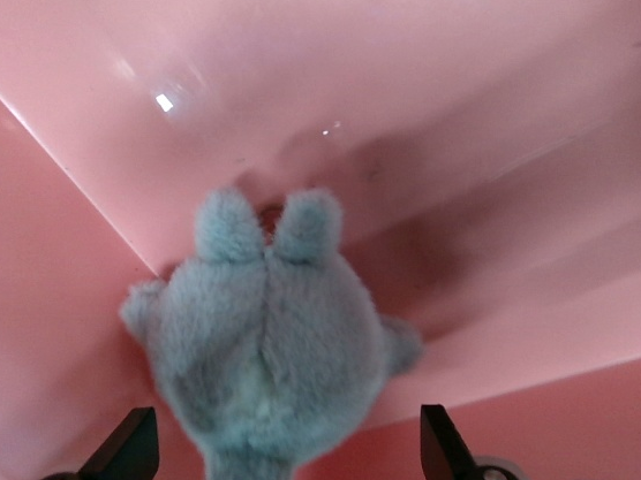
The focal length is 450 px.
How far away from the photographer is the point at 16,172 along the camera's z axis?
0.567ft

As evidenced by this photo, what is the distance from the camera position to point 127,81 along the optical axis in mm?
164

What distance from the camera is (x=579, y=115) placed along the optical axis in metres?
0.149

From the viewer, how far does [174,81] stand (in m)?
0.162

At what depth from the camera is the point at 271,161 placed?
172mm

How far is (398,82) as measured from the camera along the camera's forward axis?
0.152 m

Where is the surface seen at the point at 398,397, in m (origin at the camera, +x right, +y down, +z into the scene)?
(0.040, 0.081, 0.227)

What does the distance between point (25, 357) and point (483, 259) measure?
0.568 feet

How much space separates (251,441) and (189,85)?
4.94 inches

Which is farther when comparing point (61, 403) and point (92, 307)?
point (92, 307)

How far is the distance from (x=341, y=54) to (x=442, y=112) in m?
0.039

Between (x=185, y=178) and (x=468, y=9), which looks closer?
(x=468, y=9)

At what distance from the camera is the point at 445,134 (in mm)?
158

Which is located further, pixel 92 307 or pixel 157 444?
pixel 92 307

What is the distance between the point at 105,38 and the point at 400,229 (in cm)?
12.9

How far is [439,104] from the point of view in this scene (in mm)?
153

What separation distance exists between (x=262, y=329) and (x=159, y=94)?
0.095 metres

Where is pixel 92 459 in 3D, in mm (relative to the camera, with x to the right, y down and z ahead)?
(-60, 58, 115)

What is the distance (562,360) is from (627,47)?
131 millimetres

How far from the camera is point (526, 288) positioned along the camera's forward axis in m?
0.184

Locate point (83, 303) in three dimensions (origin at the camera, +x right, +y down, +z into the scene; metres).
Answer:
(-0.095, 0.025, 0.177)
